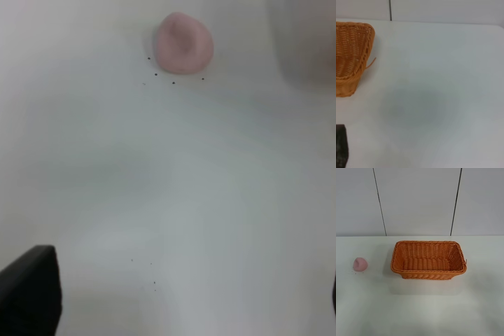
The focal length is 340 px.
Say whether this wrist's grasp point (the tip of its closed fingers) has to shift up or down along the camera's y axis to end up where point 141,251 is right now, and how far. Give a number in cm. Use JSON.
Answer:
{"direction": "down", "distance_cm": 5.0}

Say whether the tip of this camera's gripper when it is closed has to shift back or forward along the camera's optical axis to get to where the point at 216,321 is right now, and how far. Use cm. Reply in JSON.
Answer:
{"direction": "forward", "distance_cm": 20.5}

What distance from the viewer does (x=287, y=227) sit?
1.183 ft

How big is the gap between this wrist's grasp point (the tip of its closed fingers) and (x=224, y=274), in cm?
23.8

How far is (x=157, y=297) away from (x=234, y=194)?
13.2 cm

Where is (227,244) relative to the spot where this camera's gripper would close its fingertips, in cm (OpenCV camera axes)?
(5.0, 4.4, 23.6)

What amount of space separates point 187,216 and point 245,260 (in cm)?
7.3

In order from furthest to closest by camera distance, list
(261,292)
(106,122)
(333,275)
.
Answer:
(106,122) > (261,292) > (333,275)

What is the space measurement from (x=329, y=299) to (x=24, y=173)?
1.205 ft

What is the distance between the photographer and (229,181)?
0.386 metres

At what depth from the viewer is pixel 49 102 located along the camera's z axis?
1.439 ft

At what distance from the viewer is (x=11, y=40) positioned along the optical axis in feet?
1.615

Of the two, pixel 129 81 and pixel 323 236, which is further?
pixel 129 81

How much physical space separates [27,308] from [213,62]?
16.75 inches

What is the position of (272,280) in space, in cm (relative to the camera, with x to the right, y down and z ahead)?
(10.1, 10.9, 33.7)

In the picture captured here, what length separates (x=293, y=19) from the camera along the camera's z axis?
1.635 ft

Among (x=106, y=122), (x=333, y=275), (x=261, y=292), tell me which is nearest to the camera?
(x=333, y=275)

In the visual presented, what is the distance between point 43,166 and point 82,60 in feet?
0.534

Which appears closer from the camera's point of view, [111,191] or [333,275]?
[333,275]

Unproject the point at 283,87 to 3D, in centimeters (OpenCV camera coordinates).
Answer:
(15.1, -10.6, 44.4)

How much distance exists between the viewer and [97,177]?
0.392 metres

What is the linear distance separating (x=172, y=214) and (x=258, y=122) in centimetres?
15.8

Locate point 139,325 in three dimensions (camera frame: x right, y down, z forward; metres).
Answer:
(-0.025, 0.142, 0.323)

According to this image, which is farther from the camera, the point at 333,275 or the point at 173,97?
the point at 173,97

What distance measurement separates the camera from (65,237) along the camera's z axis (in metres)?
0.362

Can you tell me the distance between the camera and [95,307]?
332 millimetres

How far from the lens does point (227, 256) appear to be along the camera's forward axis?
0.349 meters
